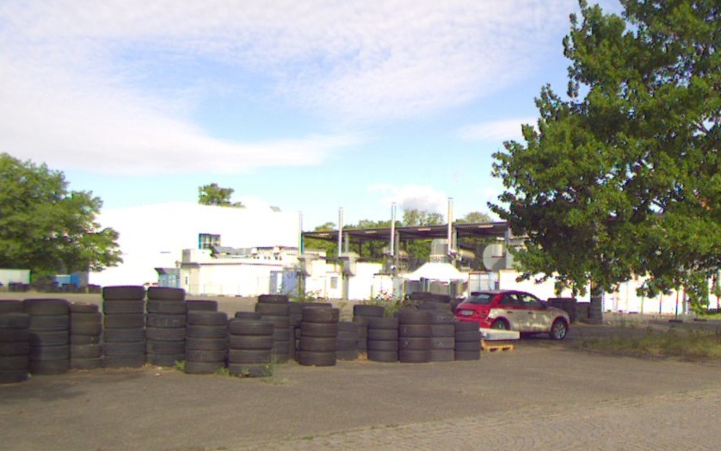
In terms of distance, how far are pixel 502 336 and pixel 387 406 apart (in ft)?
38.8

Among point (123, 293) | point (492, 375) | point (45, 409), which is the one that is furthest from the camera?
point (123, 293)

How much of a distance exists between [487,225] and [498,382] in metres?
68.0

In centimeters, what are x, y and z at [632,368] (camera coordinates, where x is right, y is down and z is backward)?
(489, 246, -1467)

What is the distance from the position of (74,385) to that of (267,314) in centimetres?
318

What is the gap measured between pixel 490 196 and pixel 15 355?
13334 mm

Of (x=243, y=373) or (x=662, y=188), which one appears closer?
(x=243, y=373)

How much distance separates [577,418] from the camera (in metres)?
9.12

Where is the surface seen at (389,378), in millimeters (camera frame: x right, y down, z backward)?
(426, 2103, -12024)

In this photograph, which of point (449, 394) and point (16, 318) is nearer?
point (449, 394)

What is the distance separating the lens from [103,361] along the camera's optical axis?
13.7 m

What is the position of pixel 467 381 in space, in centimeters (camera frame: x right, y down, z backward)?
(157, 219, -1219)

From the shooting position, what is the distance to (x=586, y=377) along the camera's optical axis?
13.0 metres

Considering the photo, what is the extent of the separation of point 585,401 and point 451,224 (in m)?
65.5

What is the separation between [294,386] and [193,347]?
301 cm

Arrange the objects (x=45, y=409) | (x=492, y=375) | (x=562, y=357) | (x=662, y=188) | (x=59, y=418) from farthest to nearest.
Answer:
(x=662, y=188)
(x=562, y=357)
(x=492, y=375)
(x=45, y=409)
(x=59, y=418)

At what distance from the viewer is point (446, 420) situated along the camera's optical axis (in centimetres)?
920

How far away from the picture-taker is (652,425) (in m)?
8.71

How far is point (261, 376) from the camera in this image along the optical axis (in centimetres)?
1201

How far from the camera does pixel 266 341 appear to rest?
42.5ft

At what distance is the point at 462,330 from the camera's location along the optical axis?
18.0m

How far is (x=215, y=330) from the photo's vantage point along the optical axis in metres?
13.6

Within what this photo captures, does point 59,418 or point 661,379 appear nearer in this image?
point 59,418
